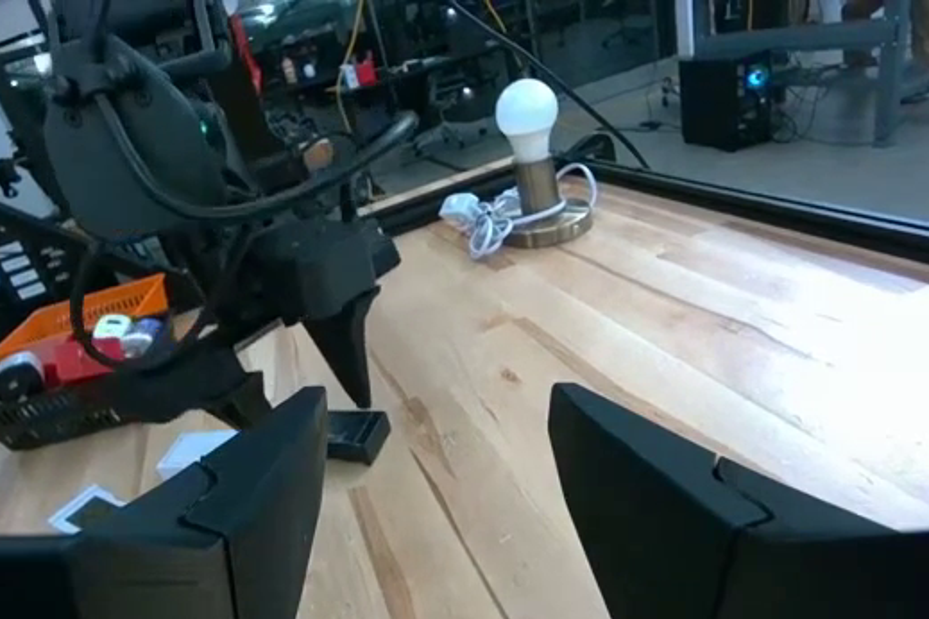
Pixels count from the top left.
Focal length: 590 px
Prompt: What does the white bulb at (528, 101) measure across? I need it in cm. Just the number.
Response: 5.6

